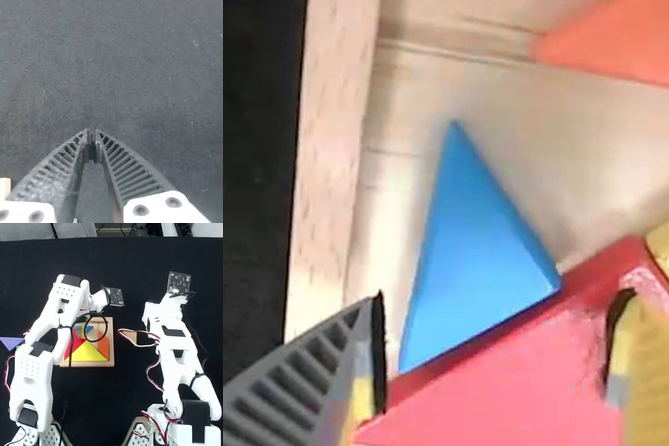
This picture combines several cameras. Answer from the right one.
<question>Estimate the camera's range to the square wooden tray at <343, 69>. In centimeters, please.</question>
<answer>11.4 cm</answer>
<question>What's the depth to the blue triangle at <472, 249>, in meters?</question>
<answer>0.124 m</answer>
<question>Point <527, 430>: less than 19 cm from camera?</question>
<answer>Yes</answer>
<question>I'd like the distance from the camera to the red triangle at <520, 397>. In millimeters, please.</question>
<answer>137 mm</answer>
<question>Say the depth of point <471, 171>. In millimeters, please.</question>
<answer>119 mm</answer>
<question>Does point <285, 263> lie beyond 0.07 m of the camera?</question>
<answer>Yes</answer>
